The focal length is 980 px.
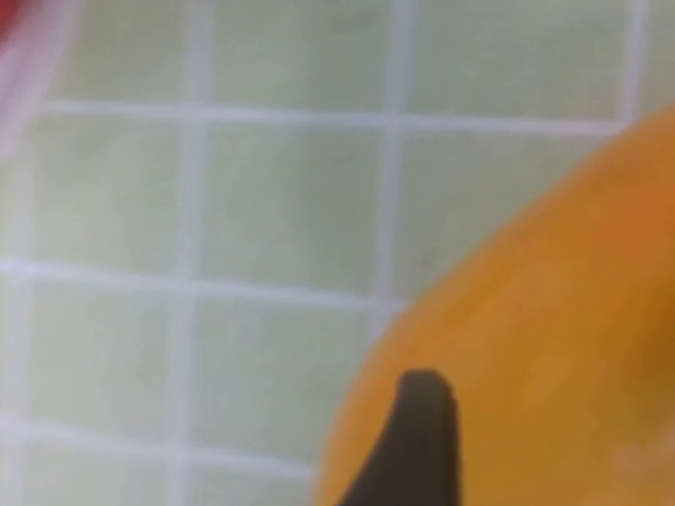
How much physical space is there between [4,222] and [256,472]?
98mm

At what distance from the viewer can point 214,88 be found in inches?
9.45

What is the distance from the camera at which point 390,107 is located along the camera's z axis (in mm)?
221

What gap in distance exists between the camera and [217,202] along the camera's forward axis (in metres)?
0.240

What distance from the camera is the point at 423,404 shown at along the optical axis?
10.4cm

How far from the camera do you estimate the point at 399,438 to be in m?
0.097

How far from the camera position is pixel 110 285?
256mm

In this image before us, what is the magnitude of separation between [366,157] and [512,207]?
36mm

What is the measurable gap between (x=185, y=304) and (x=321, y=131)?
0.185 feet

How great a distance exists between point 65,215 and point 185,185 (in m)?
0.042

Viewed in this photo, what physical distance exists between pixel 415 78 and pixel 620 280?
0.089 metres

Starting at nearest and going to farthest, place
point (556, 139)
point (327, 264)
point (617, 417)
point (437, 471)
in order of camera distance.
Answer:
point (437, 471)
point (617, 417)
point (556, 139)
point (327, 264)

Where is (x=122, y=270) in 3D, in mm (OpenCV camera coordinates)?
(-55, 5, 253)

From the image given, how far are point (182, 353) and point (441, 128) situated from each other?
89 mm

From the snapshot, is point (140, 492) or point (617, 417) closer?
point (617, 417)

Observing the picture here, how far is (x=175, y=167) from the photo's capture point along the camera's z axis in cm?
24.4

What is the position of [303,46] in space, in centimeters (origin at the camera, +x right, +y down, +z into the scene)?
(-0.8, -4.8, 23.0)

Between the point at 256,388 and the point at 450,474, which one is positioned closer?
the point at 450,474

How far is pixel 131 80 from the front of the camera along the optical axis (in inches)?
9.88

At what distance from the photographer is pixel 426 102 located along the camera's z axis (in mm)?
218

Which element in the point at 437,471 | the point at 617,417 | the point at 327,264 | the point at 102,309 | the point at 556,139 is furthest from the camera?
the point at 102,309

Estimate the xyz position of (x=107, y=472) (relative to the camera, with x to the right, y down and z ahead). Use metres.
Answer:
(-0.061, 0.059, 0.265)
